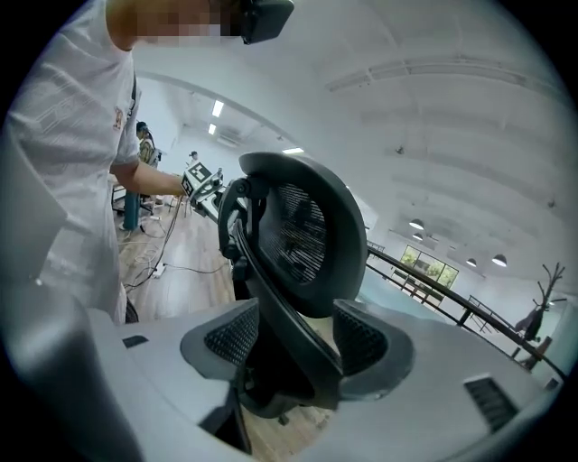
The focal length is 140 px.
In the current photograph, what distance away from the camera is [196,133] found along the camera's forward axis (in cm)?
468.1

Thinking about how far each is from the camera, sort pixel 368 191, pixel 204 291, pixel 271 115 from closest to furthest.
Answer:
1. pixel 204 291
2. pixel 271 115
3. pixel 368 191

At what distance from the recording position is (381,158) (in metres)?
3.53

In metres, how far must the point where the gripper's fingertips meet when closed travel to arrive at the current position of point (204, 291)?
1.69

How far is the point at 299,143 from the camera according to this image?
2.62 m

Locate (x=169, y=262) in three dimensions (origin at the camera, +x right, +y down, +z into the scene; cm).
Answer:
(-159.8, 40.1, 142.7)

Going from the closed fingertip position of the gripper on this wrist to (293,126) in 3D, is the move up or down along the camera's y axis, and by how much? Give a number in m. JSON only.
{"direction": "up", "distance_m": 2.165}

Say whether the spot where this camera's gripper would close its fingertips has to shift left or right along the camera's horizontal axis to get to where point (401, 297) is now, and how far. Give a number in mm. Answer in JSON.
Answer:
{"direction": "right", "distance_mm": 1313}

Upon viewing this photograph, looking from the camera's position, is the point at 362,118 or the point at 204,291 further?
the point at 362,118

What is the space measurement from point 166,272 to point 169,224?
5.126 feet

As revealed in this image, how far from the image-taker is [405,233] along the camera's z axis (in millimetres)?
5689

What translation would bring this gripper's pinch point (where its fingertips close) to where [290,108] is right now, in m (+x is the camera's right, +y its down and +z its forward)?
(0.006, -2.411, 1.971)

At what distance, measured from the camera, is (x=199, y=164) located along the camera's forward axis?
1.027ft

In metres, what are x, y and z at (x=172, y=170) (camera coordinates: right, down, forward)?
(-5.311, -2.778, 4.657)

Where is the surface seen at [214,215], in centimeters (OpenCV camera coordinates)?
(-20.0, -4.4, 33.0)

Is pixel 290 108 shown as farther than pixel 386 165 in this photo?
No

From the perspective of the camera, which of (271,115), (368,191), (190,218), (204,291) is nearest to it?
(204,291)

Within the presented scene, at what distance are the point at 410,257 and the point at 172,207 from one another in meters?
9.72

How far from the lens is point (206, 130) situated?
477.3 centimetres

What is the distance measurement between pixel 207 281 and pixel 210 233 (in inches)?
63.33

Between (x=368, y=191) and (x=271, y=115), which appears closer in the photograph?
(x=271, y=115)

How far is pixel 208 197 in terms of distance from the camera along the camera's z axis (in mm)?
339

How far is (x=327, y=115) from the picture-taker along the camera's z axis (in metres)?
2.36

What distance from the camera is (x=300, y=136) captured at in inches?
99.23

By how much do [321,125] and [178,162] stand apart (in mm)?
6184

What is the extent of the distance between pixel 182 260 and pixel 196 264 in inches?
8.31

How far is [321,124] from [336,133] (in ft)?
1.57
